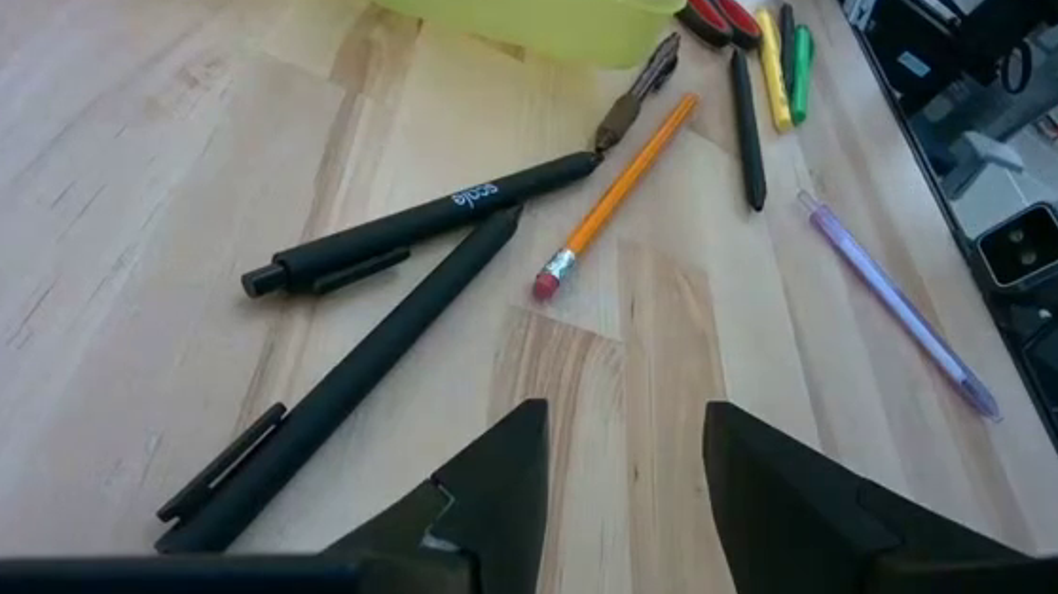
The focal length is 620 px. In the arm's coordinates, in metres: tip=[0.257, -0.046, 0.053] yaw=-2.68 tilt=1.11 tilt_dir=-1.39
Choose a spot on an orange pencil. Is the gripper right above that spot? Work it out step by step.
Orange pencil: at (613, 196)
Spot straight below the gripper: (496, 534)
Gap right in the image ≈ 0.032 m
Gap up in the image ≈ 0.132 m
Image right, in the arm's axes = (cos(yaw), sin(yaw)) = (cos(-2.68), sin(-2.68)) = (-0.895, -0.445)
Image up, in the arm's axes = (-sin(yaw), cos(yaw)) = (0.445, -0.895)
Move = gap right · image right + gap up · image up = 0.032 · (-0.895, -0.445) + 0.132 · (0.445, -0.895) = (0.030, -0.132) m
New position = tip + move = (0.257, -0.046) + (0.030, -0.132) = (0.287, -0.178) m
Length of the move = √(0.030² + (-0.132)²) = 0.135 m
Lined up (within 0.02 m)? 0.135 ≥ 0.02, so no
